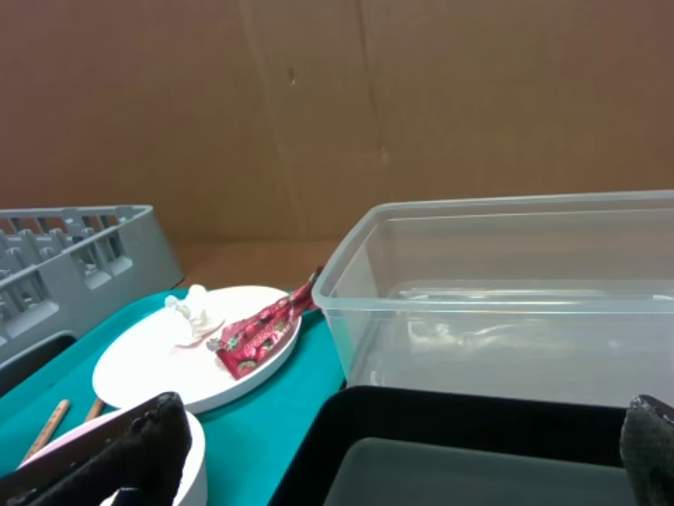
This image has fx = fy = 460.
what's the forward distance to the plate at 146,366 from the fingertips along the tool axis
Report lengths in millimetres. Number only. 270
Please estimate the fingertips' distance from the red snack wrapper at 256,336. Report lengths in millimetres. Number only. 342
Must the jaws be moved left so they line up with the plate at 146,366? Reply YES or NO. YES.
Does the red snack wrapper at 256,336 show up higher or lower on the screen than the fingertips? Higher.
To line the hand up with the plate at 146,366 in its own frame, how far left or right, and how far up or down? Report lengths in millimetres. left: 244, then down: 204
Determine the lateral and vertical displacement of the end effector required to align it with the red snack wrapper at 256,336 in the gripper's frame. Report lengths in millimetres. left: 133, then down: 167
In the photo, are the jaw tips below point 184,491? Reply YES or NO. NO.
